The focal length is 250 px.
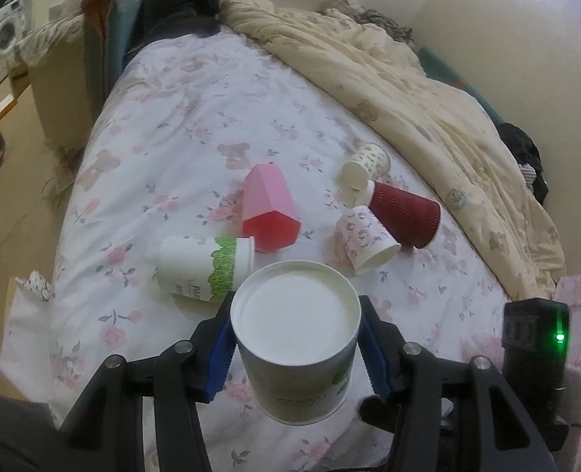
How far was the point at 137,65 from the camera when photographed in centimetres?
33.9

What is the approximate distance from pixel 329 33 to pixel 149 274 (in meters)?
1.212

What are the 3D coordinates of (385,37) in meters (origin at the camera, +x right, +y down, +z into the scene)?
(0.470, -1.001, 0.889)

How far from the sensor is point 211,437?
0.159 m

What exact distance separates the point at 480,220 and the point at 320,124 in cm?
41.7

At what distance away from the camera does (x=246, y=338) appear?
8.7 cm

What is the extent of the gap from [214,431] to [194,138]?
1.195ft

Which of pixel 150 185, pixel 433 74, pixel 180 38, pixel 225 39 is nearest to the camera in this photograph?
pixel 150 185

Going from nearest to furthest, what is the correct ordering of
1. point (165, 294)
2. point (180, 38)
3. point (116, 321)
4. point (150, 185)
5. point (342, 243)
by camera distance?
point (116, 321) < point (165, 294) < point (150, 185) < point (342, 243) < point (180, 38)

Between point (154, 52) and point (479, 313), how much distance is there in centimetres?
85.2

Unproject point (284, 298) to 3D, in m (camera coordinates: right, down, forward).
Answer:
(-0.003, 0.025, 0.099)

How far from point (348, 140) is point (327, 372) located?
1.561 ft

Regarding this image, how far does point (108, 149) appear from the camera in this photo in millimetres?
251

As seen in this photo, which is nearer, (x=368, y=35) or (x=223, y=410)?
(x=223, y=410)

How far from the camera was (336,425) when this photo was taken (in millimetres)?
201

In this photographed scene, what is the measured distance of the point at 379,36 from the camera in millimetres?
872

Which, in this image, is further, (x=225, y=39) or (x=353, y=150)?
(x=225, y=39)

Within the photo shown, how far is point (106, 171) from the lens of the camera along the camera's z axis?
23.6cm

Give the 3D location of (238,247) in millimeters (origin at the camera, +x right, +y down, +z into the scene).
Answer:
(-44, 10, 210)

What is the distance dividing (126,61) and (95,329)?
50.7cm

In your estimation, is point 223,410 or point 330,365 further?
point 223,410

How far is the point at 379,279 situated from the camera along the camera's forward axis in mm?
336

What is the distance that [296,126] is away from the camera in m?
0.440
